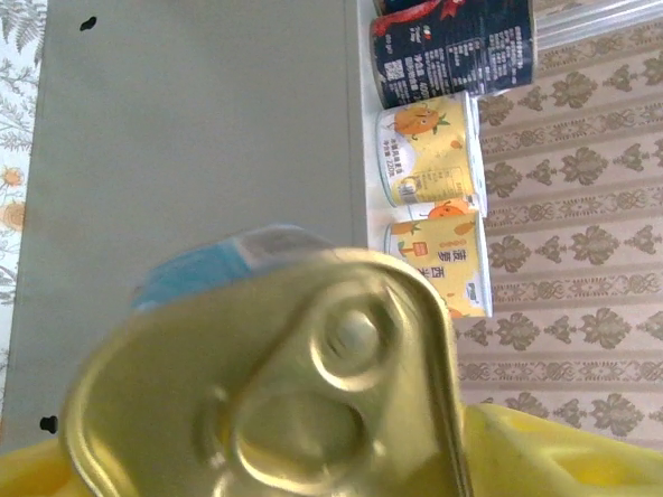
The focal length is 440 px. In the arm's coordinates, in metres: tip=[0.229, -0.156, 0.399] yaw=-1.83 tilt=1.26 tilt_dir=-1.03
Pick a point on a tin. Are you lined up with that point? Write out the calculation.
Tin: pixel (440, 47)
Going straight down, the gripper lands at: (316, 428)
Error right in the image ≈ 0.167 m
Error up in the image ≈ 0.238 m
Image right, in the arm's axes = (cos(yaw), sin(yaw)) = (cos(-1.83), sin(-1.83)) = (-0.256, -0.967)
Image up, in the arm's axes = (-sin(yaw), cos(yaw)) = (0.967, -0.256)
Move = error right × image right + error up × image up = 0.167 × (-0.256, -0.967) + 0.238 × (0.967, -0.256) = (0.187, -0.222) m
New position = tip + move = (0.229, -0.156) + (0.187, -0.222) = (0.416, -0.378) m
Distance to move = √(0.187² + (-0.222)²) = 0.290 m
Lined up (within 0.02 m)? 0.290 ≥ 0.02, so no
